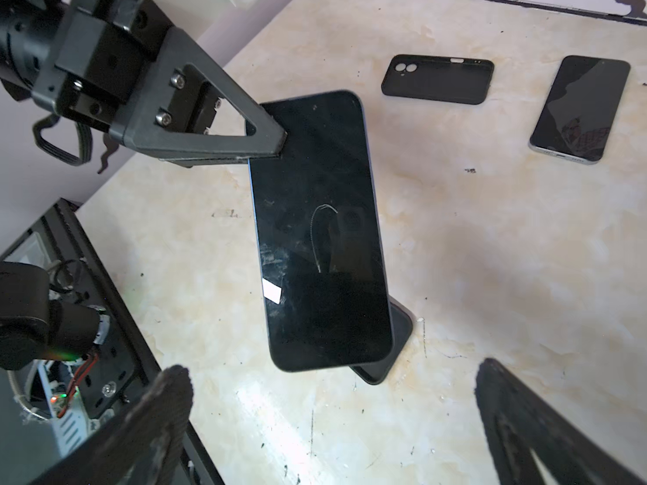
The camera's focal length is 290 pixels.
[request] The black phone case located at x=453, y=80 — depth? Round it.
[reply] The black phone case located at x=453, y=80 sits about 42 cm away.
[request] What's the approach-axis offset to the dark phone located at x=572, y=131 from the fingertips? Round it.
[reply] Around 27 cm to go.
[request] For the fingers to point straight at the dark phone located at x=572, y=131, how much horizontal and vertical travel is needed? Round it.
[reply] Roughly 28 cm right and 1 cm up.
[request] The black phone case located at x=453, y=80, left of the hand or right of it?
[reply] That's right.
